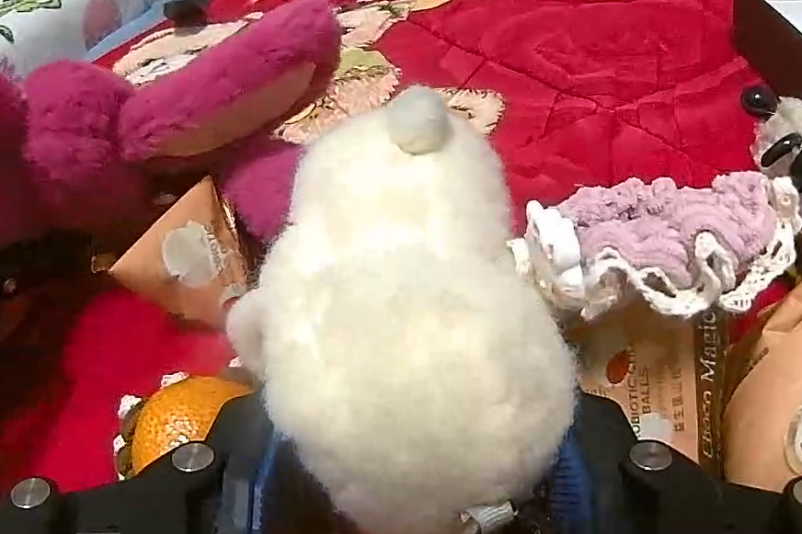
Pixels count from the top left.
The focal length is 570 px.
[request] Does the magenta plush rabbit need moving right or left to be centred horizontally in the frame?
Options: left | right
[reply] right
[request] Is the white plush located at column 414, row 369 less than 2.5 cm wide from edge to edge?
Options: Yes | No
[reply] No
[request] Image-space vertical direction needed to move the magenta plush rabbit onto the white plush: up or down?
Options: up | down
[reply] down
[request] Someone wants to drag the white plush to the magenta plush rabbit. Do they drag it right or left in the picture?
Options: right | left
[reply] left
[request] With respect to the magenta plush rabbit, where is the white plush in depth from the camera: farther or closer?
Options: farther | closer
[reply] closer
